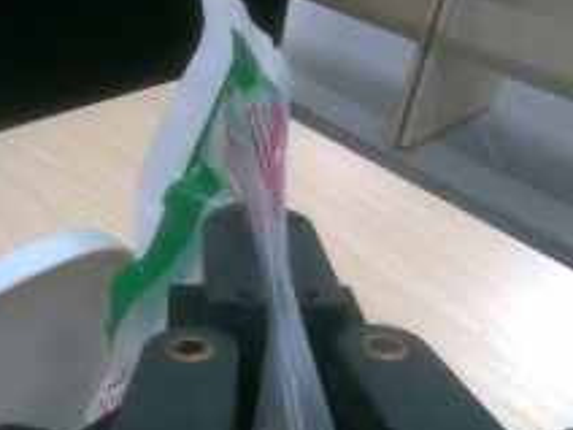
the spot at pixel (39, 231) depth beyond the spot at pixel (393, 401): 34.0 centimeters.
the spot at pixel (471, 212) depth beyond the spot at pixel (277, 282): 156.7 centimeters.
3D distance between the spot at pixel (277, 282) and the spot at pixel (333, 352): 1.7 centimeters.
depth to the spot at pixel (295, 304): 8.5 centimeters.
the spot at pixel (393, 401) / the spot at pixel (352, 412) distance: 0.5 centimeters.
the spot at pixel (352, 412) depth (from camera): 6.8 centimeters.
